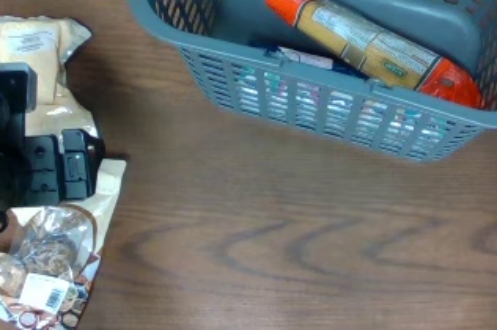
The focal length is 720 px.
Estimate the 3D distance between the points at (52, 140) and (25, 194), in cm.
5.6
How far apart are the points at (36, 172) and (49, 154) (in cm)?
2.0
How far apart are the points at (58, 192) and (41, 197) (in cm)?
1.7
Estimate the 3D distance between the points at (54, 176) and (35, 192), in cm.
2.3
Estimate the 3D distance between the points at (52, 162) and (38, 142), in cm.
2.2
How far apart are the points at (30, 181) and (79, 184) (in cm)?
4.4
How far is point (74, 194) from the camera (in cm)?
66.6
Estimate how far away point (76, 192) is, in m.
0.67
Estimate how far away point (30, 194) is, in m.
0.65
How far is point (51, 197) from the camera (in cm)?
64.6
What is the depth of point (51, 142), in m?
0.64
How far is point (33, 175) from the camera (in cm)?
64.3
